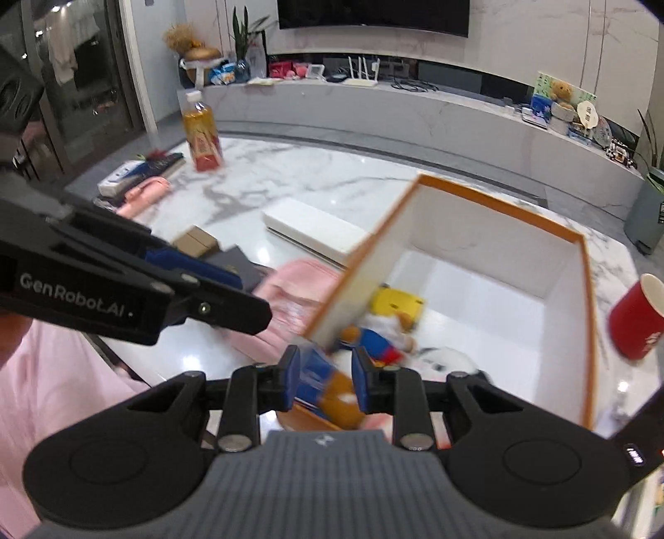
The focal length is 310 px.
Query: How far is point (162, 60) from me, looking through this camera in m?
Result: 1.94 meters
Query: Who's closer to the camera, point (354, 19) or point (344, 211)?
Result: Point (344, 211)
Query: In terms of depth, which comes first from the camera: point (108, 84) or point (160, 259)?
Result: Point (160, 259)
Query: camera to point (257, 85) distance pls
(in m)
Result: 1.83 meters
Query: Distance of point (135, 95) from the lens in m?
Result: 2.00 meters
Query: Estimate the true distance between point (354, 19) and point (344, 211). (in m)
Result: 1.69 meters
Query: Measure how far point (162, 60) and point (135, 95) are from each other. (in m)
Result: 0.40 meters
